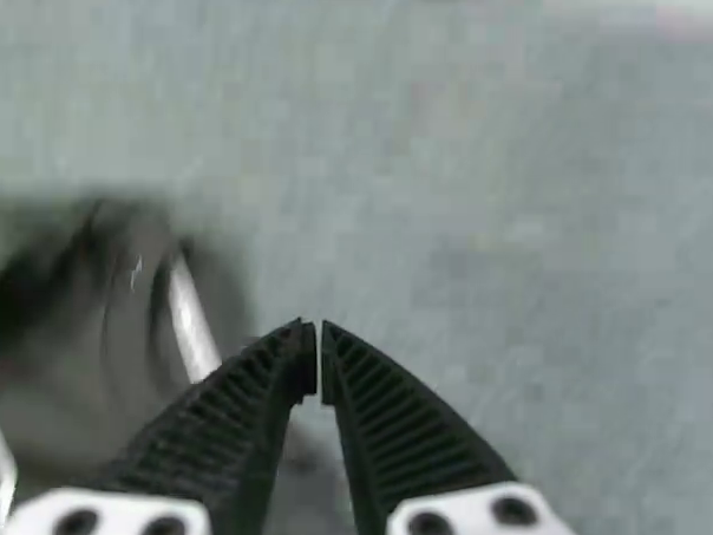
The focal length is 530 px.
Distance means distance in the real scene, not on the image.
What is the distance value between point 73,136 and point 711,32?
0.367m

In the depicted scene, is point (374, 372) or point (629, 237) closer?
point (374, 372)

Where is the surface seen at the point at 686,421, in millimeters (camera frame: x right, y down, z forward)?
(164, 76, 271)

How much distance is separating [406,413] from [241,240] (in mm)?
169

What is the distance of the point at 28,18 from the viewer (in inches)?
10.20

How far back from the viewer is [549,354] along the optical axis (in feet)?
0.872

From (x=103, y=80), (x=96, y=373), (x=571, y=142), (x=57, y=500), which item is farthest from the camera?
(x=571, y=142)

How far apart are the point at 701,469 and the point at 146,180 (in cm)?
30.3

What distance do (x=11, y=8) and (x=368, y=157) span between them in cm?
19.0

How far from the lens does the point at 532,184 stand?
285 mm

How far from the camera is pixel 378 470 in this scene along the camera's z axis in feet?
0.287

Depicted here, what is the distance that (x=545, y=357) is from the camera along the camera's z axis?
0.265 meters

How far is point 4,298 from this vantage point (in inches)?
8.99

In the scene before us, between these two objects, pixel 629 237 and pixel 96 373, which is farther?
pixel 629 237

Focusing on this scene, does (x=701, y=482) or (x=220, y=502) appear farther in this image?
(x=701, y=482)

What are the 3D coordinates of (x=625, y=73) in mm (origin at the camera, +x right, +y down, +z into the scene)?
(154, -111, 311)

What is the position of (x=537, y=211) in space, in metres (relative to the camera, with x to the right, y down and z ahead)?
(0.094, -0.029, 0.282)

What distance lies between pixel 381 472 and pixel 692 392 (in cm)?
25.2

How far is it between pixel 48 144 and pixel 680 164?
0.329 meters

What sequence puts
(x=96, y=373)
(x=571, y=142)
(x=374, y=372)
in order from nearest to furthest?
(x=374, y=372), (x=96, y=373), (x=571, y=142)

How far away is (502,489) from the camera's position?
0.080 m

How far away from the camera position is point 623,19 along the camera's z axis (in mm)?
318

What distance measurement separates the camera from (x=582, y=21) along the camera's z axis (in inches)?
12.31
